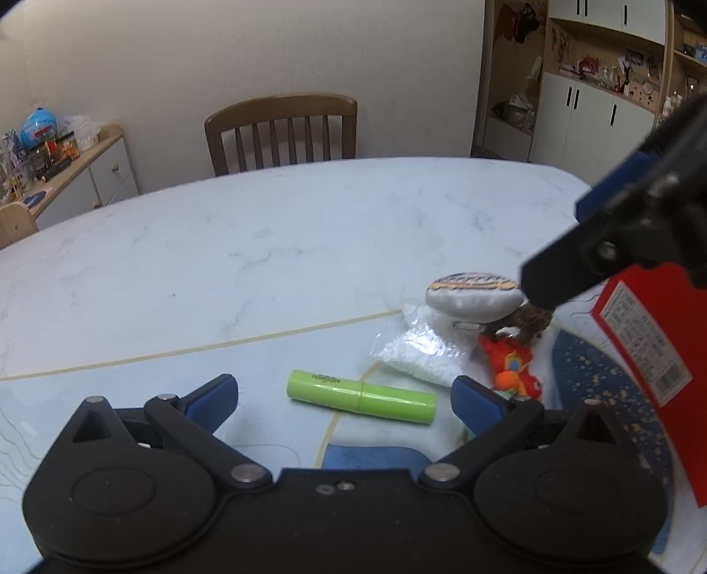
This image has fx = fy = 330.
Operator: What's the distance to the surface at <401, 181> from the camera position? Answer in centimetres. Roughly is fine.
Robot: Somewhere near 40cm.
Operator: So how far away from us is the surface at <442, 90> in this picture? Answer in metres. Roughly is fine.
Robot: Estimated at 1.01m.
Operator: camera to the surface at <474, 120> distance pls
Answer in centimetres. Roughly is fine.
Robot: That's 113cm.
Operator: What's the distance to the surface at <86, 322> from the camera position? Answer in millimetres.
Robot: 228mm or so.
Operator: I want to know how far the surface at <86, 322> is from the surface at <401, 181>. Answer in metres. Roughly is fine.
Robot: It's about 0.39m.
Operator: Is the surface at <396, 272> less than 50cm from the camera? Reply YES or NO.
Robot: YES
